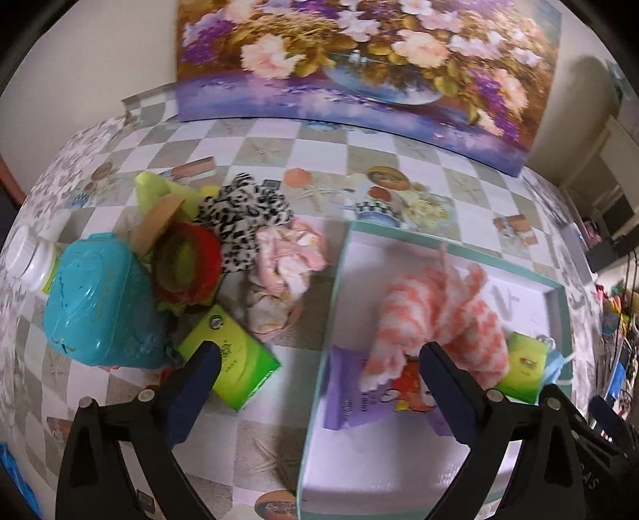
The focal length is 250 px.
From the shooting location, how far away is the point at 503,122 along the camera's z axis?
0.809ft

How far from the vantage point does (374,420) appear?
0.427 feet

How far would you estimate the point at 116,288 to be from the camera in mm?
104

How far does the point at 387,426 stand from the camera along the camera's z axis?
15.6cm

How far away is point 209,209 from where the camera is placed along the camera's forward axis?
14.4 cm

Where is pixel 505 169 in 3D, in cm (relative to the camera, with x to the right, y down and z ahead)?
(32.7, -18.3, 30.5)

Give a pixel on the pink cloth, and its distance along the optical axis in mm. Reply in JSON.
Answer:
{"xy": [286, 276], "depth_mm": 172}

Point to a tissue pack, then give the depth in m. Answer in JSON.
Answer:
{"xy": [236, 360], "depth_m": 0.150}

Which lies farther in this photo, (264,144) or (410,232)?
(264,144)

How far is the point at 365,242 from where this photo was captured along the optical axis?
20.9cm

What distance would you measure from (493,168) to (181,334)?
490 mm

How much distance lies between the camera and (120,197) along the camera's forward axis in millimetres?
231

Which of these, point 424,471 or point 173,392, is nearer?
point 173,392

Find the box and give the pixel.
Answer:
[338,296]

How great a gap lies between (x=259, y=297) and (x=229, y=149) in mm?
214

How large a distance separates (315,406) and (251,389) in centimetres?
4.3

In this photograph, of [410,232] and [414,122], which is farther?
[414,122]

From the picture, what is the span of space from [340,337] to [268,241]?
0.293 feet

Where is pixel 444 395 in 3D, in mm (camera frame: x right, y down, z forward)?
(49, 47, 79)

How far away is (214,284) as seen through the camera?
14.4 centimetres
